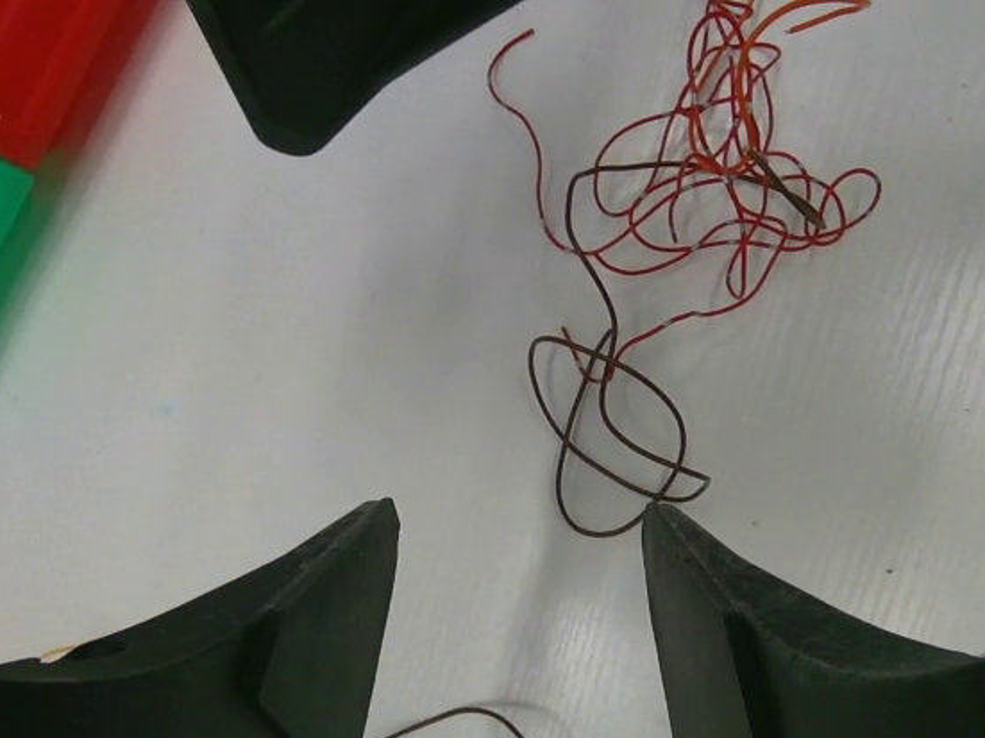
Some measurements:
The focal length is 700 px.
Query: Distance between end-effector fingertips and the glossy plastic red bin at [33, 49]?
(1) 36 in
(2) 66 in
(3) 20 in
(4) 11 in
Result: 4
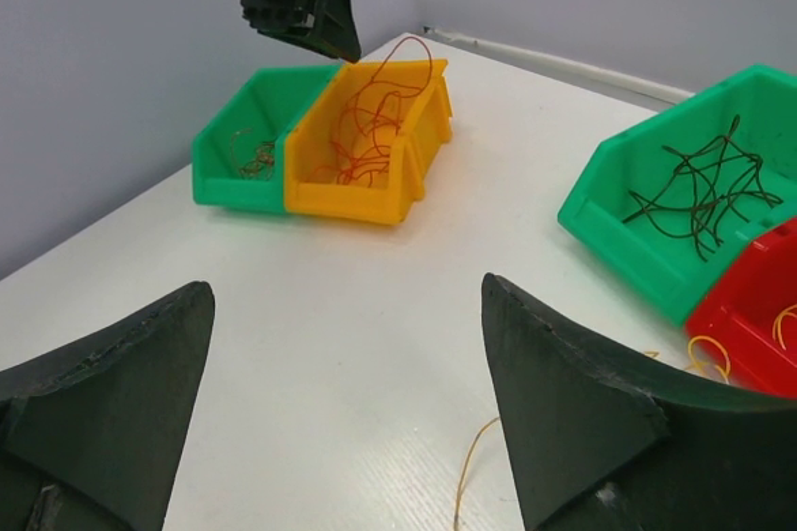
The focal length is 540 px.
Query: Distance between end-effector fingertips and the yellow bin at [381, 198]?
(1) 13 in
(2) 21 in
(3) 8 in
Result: 1
